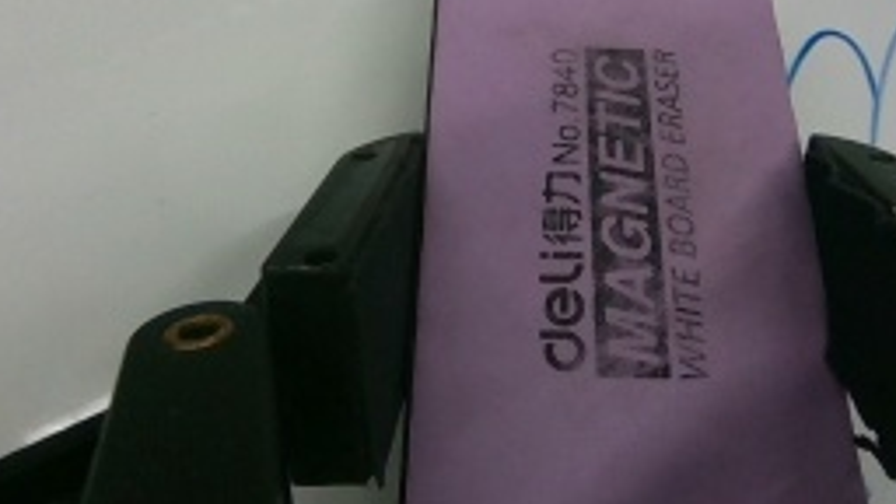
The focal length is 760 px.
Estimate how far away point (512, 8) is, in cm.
10.2
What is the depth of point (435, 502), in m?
0.075
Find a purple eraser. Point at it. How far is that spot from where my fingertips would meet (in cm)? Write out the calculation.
Where the fingertips would meet: pixel (607, 219), depth ≈ 11.4 cm
Purple eraser: pixel (631, 456), depth ≈ 7.8 cm
Forward = object depth - fingertip depth = 7.8 - 11.4 = -3.6 cm
Right of the fingertips ≈ 0.0 cm
Down from the fingertips ≈ 2.2 cm
Total distance = √(forward² + right² + down²) = √((-3.6)² + 0.0² + 2.2²) = 4.2 cm
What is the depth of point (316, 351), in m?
0.070
